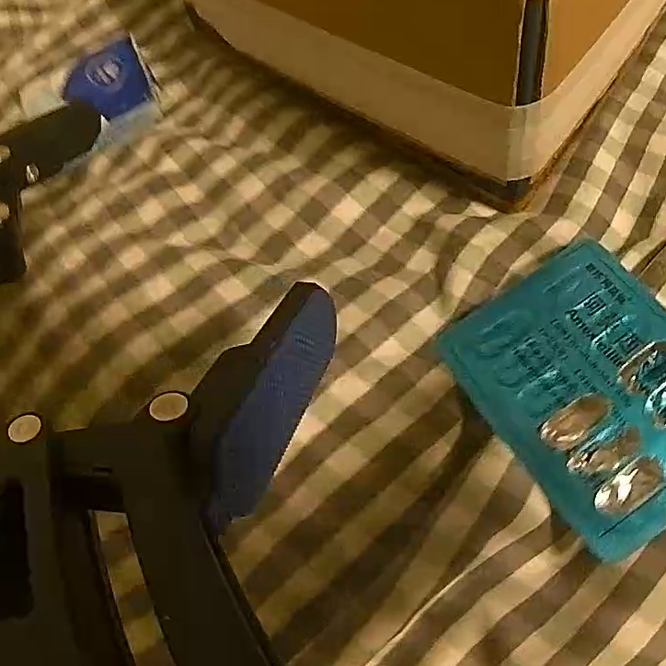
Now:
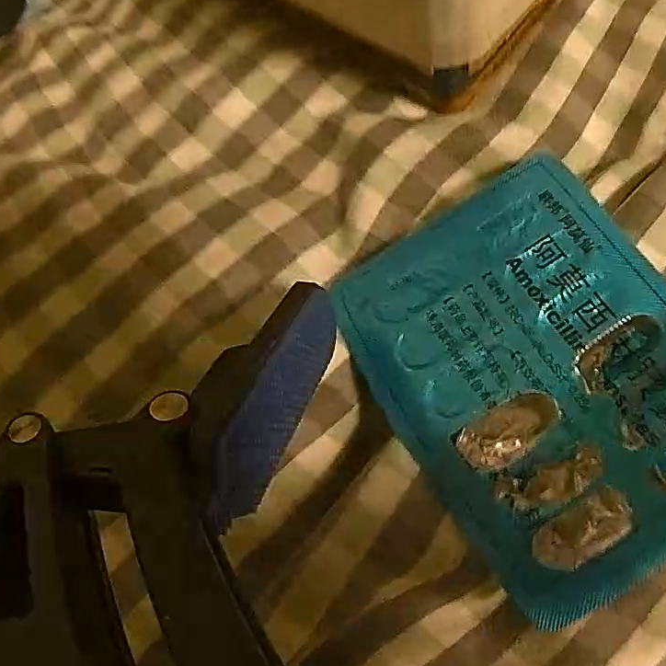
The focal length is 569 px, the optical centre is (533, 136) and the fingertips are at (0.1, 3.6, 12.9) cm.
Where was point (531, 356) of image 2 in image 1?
[588, 372]
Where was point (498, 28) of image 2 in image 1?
[550, 151]
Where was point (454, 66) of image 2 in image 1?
[520, 179]
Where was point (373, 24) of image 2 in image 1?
[461, 150]
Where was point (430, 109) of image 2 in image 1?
[498, 209]
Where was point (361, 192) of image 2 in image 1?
[454, 270]
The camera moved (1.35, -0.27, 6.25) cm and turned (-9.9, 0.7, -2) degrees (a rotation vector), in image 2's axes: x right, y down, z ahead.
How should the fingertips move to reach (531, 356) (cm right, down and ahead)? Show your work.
Same point in image 1: (588, 372)
Lens distortion: too large to triangulate
Depth ≈ 11.8 cm
Right of the camera ≈ 0.0 cm
Down from the camera ≈ 4.8 cm
Offset = (right, down, depth) - fingertips = (0.0, 4.8, 11.8) - (0.1, 3.6, 12.9) = (-0.1, 1.2, -1.1) cm
Between the fingers? yes
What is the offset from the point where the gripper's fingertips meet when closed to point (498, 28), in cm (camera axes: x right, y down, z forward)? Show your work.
Same point in image 1: (550, 151)
Lens distortion: small
With the camera's turn undone = (550, 151) rotated by (9.9, -0.7, 2) degrees = (544, 53)
Shift in x = 544 - 498 = 46 px
Pixels from centre = 544 - 533 = 11 px
Depth = (focal length × move right - pixels from centre × move ahead) / shift = (569 × 1.35 - 11 × 6.25) / 46 = (768.15 - 68.75) / 46 = 699.4 / 46 = 15.2 cm
Right of the camera = (x - centre x) × depth / focal length = (498 - 533) × 15.2 / 569 = -0.9 cm
Down from the camera = (y - centre y) × depth / focal length = (28 - 136) × 15.2 / 569 = -2.9 cm
Offset = (right, down, depth) - fingertips = (-0.9, -2.9, 15.2) - (0.1, 3.6, 12.9) = (-1.0, -6.5, 2.3) cm
Between the fingers? no
